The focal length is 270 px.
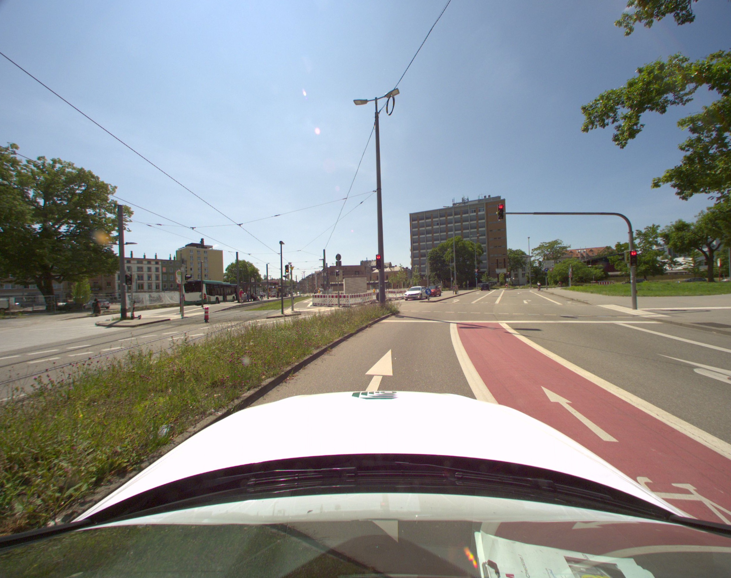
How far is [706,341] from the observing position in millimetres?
6990

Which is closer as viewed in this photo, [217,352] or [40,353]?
[217,352]

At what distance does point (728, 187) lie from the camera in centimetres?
1112

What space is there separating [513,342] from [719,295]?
23.1m

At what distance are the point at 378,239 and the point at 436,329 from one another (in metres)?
7.18

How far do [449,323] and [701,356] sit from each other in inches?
254

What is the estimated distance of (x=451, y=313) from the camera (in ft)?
48.3

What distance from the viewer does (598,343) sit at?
7.07 m

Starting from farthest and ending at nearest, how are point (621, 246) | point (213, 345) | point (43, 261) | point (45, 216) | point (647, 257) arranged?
point (621, 246), point (647, 257), point (45, 216), point (43, 261), point (213, 345)

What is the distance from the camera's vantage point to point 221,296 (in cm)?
3779

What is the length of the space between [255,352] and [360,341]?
10.0 feet

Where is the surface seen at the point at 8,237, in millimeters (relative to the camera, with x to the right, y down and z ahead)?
(-39400, -5376, 29724)

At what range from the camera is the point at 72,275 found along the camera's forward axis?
126 feet

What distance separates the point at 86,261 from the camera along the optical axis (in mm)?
36605

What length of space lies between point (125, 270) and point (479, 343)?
70.0ft

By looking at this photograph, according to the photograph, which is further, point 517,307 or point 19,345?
point 517,307

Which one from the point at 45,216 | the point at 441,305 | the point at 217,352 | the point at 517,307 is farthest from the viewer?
the point at 45,216

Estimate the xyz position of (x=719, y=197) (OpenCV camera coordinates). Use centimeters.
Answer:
(1455, -370, 1140)

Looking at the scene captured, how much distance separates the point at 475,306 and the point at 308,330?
567 inches

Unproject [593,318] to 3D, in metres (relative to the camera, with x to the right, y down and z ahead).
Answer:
(9.55, 1.33, 11.73)

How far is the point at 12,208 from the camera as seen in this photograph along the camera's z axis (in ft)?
97.3

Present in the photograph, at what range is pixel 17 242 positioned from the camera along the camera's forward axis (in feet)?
99.8

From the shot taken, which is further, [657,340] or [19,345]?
[19,345]
